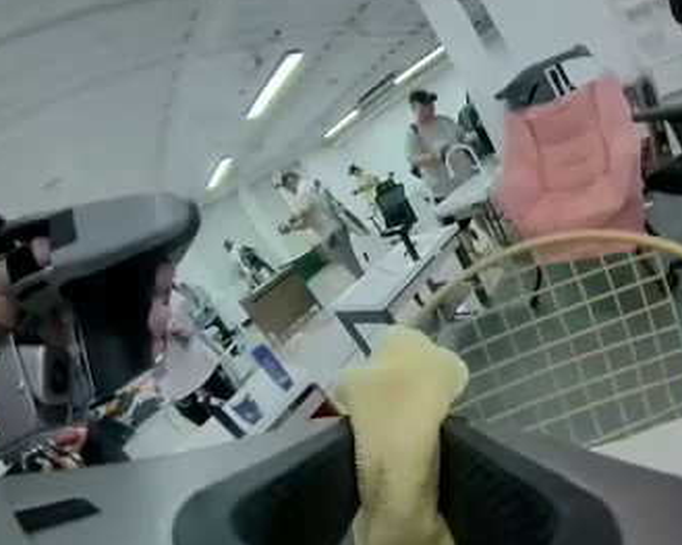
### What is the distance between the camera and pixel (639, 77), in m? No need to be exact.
1.6

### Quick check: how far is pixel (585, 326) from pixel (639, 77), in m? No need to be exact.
2.5

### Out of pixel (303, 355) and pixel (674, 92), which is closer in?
pixel (674, 92)

